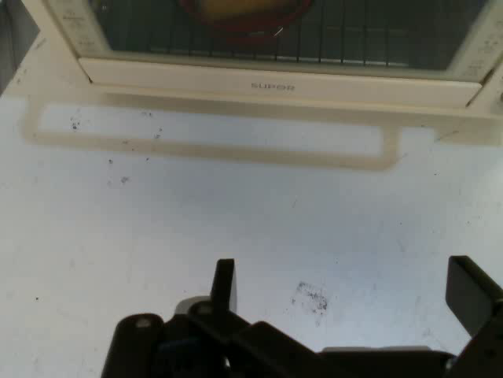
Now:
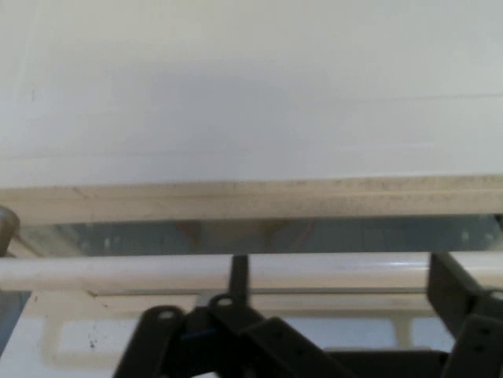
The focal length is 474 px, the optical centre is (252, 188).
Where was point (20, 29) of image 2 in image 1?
out of view
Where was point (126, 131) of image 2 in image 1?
out of view
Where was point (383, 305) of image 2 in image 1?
[375, 95]
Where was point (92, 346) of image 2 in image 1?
[74, 127]
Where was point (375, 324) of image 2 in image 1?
[363, 129]
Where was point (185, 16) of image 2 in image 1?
out of view
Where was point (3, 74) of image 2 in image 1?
out of view
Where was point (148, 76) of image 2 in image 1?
out of view
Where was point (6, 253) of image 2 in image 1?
out of view
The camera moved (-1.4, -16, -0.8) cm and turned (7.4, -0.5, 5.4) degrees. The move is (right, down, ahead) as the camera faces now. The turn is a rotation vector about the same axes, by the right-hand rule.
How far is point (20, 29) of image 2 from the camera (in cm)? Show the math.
Same point in image 1: out of view, so can't triangulate
Estimated depth ≈ 37.0 cm
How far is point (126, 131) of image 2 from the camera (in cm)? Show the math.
Same point in image 1: out of view, so can't triangulate
Estimated depth ≈ 31.5 cm
